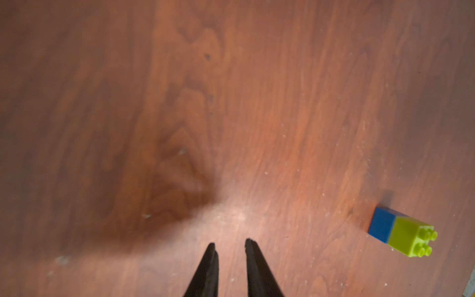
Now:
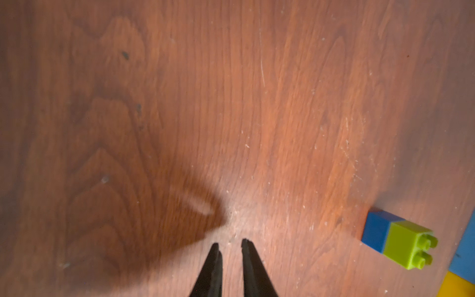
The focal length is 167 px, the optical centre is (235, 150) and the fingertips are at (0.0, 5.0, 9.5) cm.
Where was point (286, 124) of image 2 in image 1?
[316, 122]
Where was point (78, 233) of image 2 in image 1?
[159, 191]
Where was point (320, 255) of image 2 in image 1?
[332, 240]
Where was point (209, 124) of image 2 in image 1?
[259, 116]
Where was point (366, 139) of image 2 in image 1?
[379, 142]
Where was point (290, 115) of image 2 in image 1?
[319, 115]
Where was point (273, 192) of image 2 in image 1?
[300, 178]
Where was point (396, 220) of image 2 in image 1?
[400, 216]
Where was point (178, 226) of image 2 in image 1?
[228, 196]
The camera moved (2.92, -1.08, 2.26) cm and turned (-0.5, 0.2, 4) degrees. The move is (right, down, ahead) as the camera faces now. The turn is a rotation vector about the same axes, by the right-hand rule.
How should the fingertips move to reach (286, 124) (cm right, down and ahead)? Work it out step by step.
Match in image 1: (316, 122)
Lens distortion: small
Corrected for the turn = (316, 122) rotated by (0.5, -0.2, -4) degrees = (313, 115)
Parallax in x = 313 - 286 = 27 px
Pixels from centre = 313 - 235 = 78 px
Depth = (focal length * move right - pixels from centre * move ahead) / parallax = (167 * 2.92 - 78 * 2.26) / 27 = (487.64 - 176.28) / 27 = 311.36 / 27 = 11.5 cm
Right of the camera ~ 3.6 cm
Down from the camera ~ -1.6 cm
From the fingertips = (right, down, depth) - fingertips = (3.6, -1.6, 11.5) - (0.0, 5.0, 9.5) = (3.6, -6.6, 2.0) cm
Between the fingers? no
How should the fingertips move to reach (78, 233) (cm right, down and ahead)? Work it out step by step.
Match in image 1: (159, 191)
Lens distortion: small
Corrected for the turn = (159, 191) rotated by (0.5, -0.2, -4) degrees = (161, 195)
Parallax in x = 161 - 78 = 83 px
Pixels from centre = 161 - 235 = -74 px
Depth = (focal length * move right - pixels from centre * move ahead) / parallax = (167 * 2.92 - (-74) * 2.26) / 83 = (487.64 - (-167.24)) / 83 = 654.88 / 83 = 7.9 cm
Right of the camera ~ -7.5 cm
Down from the camera ~ 3.7 cm
From the fingertips = (right, down, depth) - fingertips = (-7.5, 3.7, 7.9) - (0.0, 5.0, 9.5) = (-7.5, -1.3, -1.6) cm
Between the fingers? no
